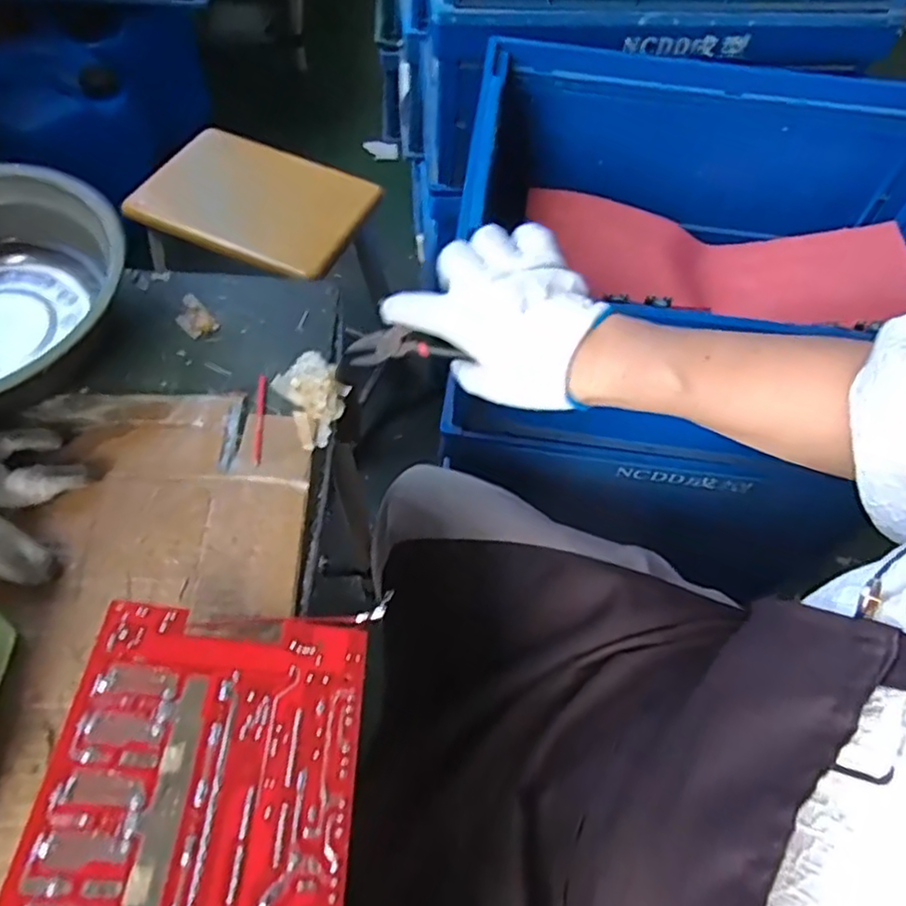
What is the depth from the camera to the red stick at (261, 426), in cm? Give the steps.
Opposite edges: (263, 374), (256, 466)
Real size parallel to the image plane ≈ 5.9 cm
Size in the image = √((263 - 256)² + (466 - 374)²) = 92 px
Focal length ≈ 670 px
Distance = focal length · real size / size in the image = 670 · 5.9 / 92 = 43.0 cm
